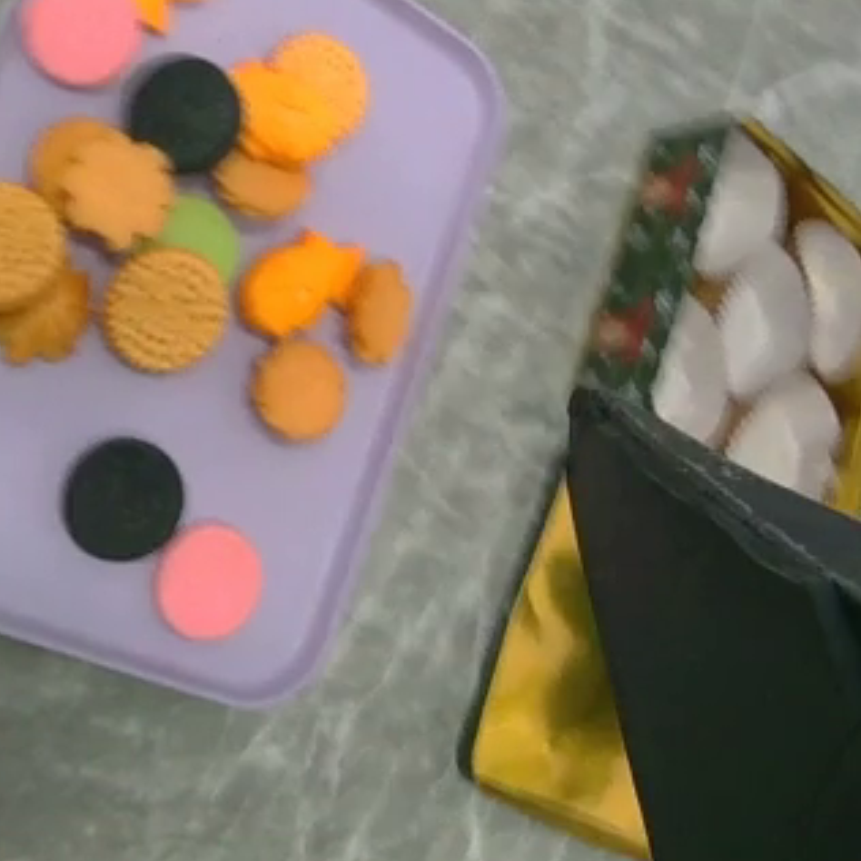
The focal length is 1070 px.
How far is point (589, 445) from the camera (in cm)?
13.8
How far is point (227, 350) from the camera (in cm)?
43.2
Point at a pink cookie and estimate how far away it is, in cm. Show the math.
Position in the image: (77, 12)
Opposite edges: (23, 27), (137, 27)
Apparent size = 137 - 23 = 114 px
True size: about 4.3 cm
Distance = focal length * true size / apparent size = 1070 * 4.3 / 114 = 40.4 cm
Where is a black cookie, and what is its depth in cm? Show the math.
Position in the image: (126, 486)
Opposite edges: (122, 437), (122, 559)
Apparent size = 559 - 437 = 122 px
True size: about 4.5 cm
Distance = focal length * true size / apparent size = 1070 * 4.5 / 122 = 39.5 cm
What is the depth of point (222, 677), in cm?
42.1
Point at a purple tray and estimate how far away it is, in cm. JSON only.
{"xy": [404, 186], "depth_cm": 48.3}
